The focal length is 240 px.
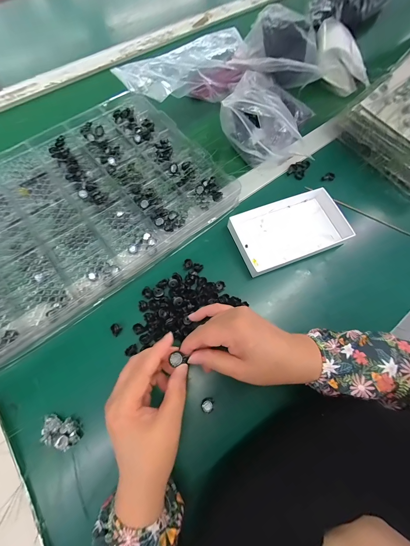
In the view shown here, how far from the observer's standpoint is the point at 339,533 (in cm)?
15.9

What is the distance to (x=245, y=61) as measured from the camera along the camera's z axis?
49.2 cm

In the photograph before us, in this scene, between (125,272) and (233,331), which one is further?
(125,272)

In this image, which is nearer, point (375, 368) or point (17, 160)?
point (375, 368)

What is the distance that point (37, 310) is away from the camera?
313 millimetres

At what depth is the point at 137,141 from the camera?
0.42 meters

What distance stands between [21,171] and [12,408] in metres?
0.36

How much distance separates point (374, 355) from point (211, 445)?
226 mm

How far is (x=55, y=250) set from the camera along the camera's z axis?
0.35 m

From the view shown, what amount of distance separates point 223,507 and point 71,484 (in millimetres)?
176

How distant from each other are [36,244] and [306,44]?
626mm

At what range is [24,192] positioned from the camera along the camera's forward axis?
0.38 m

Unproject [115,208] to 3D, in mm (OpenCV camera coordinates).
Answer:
(-144, -104, 379)

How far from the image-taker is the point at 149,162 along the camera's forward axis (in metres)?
0.41

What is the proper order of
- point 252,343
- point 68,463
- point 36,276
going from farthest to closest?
point 36,276 > point 68,463 > point 252,343

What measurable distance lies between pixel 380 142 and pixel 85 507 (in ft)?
2.21

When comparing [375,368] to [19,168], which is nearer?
[375,368]

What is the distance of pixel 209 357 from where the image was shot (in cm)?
23.2

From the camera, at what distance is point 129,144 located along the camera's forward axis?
1.381 ft

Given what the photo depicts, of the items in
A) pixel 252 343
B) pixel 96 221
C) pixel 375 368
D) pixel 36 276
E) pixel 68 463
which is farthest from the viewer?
pixel 96 221

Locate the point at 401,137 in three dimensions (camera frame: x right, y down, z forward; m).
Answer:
(0.330, -0.228, 0.397)

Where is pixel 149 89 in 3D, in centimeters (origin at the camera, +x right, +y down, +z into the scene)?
(-10.2, -33.9, 43.6)

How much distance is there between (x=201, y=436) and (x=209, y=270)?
0.23 meters
